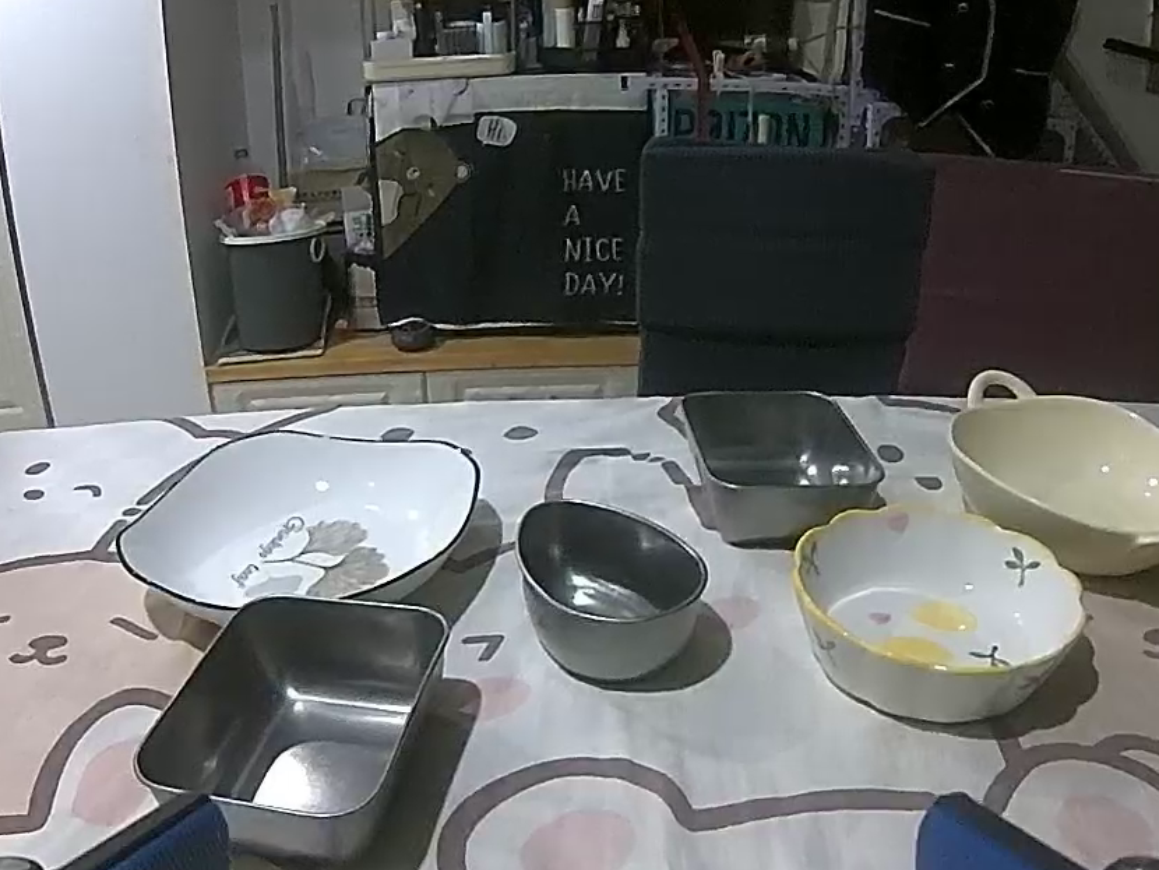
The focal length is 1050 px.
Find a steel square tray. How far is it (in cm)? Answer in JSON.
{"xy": [299, 724], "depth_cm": 47.6}
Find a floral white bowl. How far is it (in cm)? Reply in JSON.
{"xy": [940, 629], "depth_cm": 53.0}
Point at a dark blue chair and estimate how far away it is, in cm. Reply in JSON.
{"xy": [779, 267], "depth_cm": 133.8}
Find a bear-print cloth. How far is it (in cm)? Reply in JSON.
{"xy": [578, 802], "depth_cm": 43.5}
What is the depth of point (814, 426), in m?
0.69
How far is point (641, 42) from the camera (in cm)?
207.4
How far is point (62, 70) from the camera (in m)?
1.90
